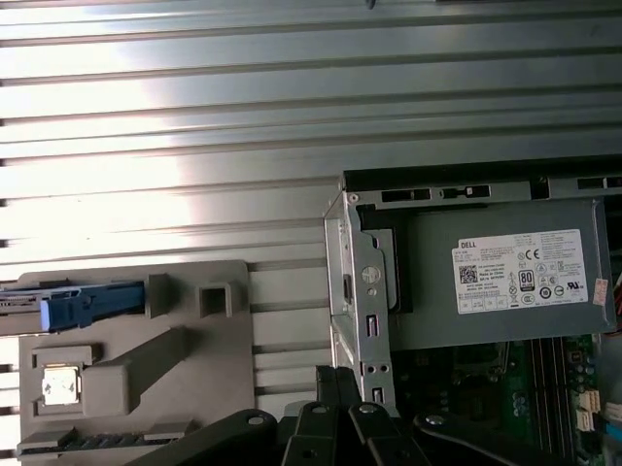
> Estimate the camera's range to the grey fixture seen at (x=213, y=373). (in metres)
0.362 meters.
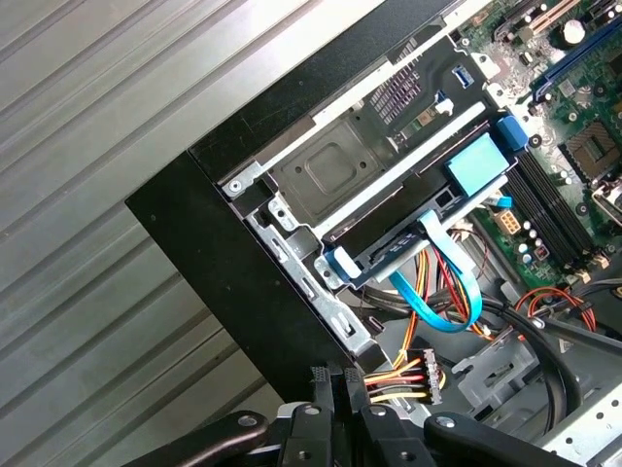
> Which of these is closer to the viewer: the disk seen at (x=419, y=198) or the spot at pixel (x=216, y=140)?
The spot at pixel (x=216, y=140).
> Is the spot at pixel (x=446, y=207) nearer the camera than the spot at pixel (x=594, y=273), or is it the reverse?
The spot at pixel (x=446, y=207).
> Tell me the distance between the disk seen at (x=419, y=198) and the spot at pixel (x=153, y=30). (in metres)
0.284 meters.
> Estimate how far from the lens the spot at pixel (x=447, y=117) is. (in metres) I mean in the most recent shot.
0.227 meters.
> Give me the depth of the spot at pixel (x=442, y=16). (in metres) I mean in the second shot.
0.172 meters.
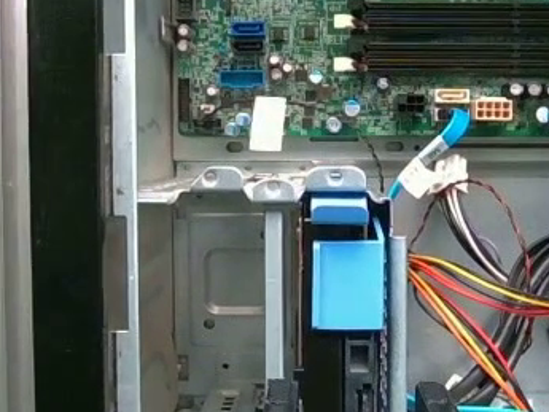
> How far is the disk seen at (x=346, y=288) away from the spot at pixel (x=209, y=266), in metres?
0.168 meters.
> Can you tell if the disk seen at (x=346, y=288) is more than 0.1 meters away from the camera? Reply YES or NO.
YES.
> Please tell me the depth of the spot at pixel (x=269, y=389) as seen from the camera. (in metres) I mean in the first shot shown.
0.369 meters.
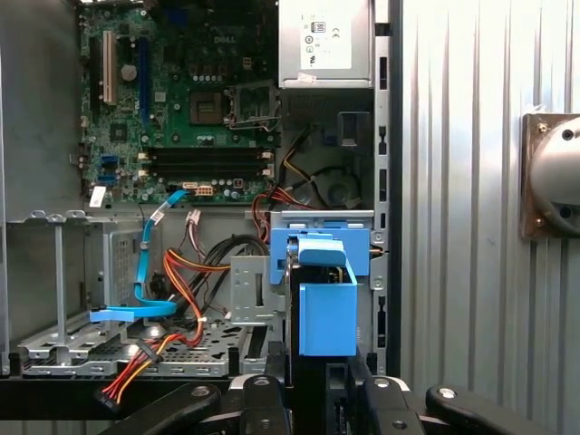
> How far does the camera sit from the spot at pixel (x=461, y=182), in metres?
0.462 meters.
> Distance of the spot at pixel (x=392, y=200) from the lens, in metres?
0.293 meters.
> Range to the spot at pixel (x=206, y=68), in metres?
0.434 meters.
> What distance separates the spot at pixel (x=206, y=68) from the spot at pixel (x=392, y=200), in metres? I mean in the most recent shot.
0.289 meters.
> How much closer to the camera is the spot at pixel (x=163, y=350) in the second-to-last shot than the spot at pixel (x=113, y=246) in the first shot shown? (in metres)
0.062 meters.
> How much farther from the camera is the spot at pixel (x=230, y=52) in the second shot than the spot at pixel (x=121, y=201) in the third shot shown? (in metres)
0.159 meters.
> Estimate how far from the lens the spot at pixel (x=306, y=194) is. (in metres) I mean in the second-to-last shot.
0.182 meters.
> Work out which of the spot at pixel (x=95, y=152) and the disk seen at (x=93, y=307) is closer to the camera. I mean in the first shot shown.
The disk seen at (x=93, y=307).
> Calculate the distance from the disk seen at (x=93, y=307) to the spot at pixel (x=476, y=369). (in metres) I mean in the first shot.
0.320 meters.
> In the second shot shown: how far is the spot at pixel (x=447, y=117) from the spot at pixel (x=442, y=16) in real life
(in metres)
0.066 meters.
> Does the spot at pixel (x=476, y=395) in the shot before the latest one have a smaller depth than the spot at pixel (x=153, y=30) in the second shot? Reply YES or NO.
YES.
